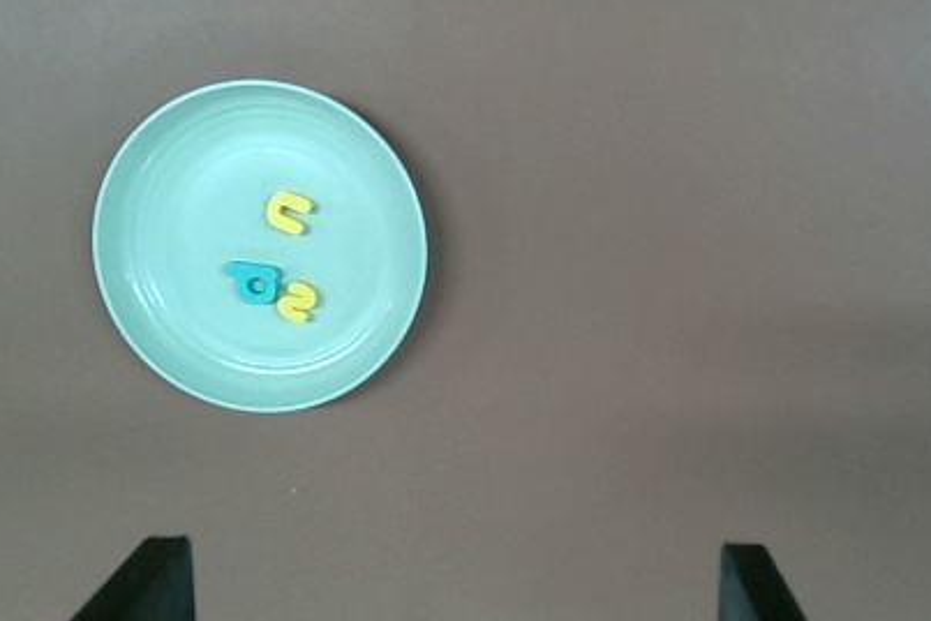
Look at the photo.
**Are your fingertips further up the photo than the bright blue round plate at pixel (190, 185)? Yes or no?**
No.

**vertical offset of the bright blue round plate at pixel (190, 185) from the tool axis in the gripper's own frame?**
Up 4.7 cm.

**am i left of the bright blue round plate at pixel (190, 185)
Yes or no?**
No.

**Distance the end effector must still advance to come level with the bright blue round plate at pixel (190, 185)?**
38.6 cm.

